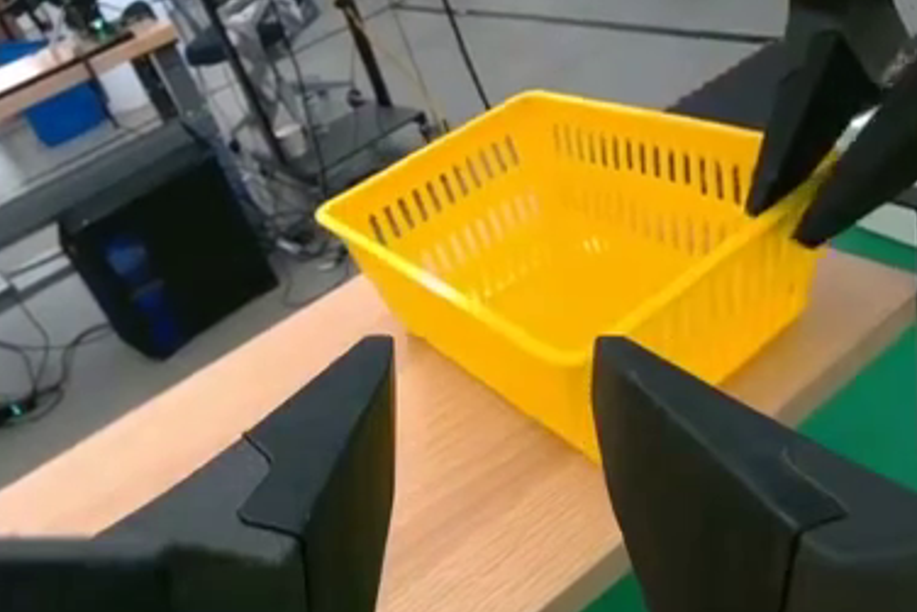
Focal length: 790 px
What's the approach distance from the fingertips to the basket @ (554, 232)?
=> It's 227 millimetres.
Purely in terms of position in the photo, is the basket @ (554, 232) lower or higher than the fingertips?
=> In the photo, the basket @ (554, 232) appears higher than the fingertips.
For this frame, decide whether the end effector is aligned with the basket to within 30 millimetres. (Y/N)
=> N
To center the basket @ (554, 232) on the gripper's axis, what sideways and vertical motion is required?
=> It's 42 millimetres to the right and 60 millimetres down.
